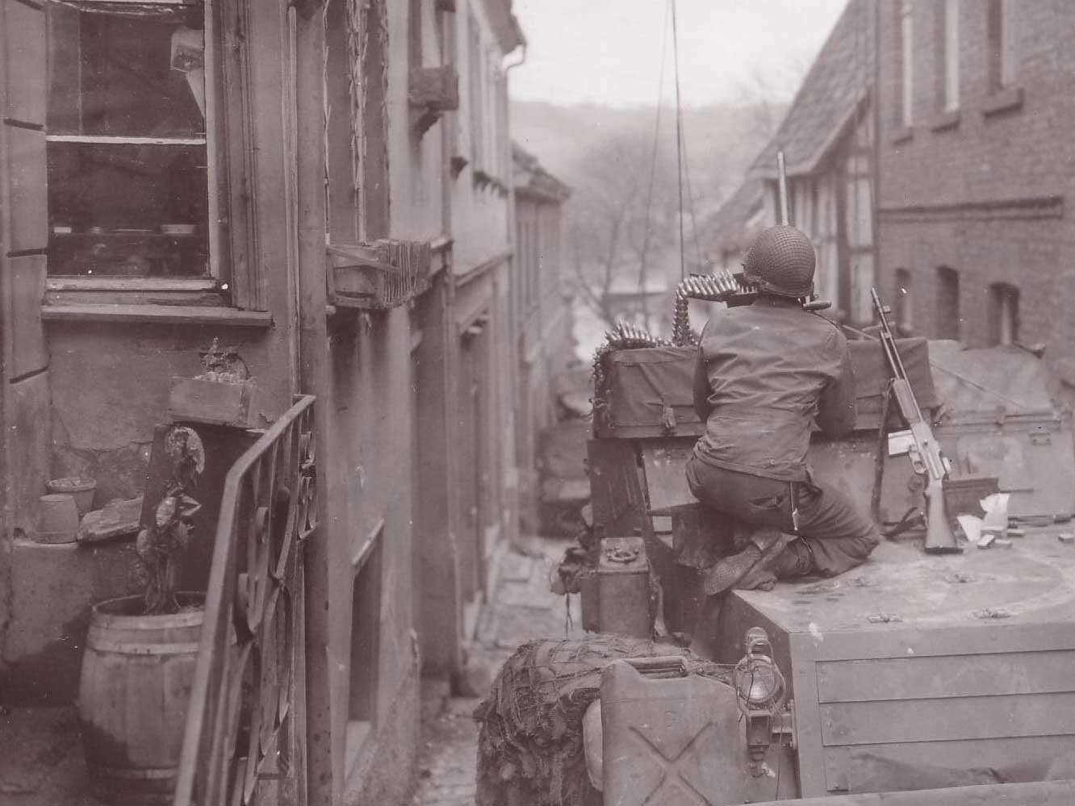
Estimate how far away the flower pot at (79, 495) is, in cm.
586.3
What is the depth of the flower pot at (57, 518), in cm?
577.7
